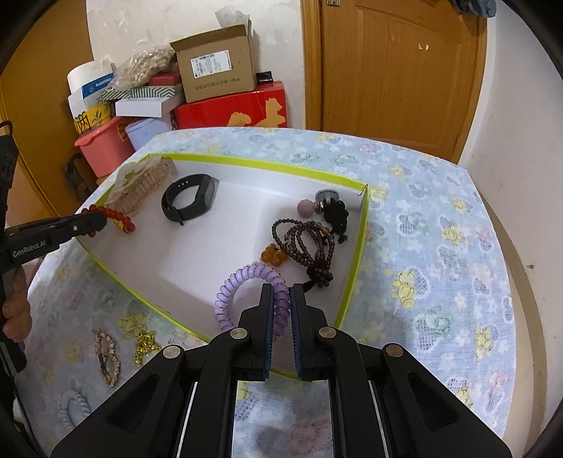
| camera-to-point at (393, 370) distance | 5 cm |
| dist the point at (146, 133) to the point at (437, 295) | 83 cm |
| the point at (247, 334) distance from lens | 7 cm |
| distant one of the point at (121, 119), the point at (399, 111) | the point at (399, 111) |
| viewer distance to the point at (146, 133) | 58 cm |
| the point at (437, 295) depth (from camera) | 13 cm |
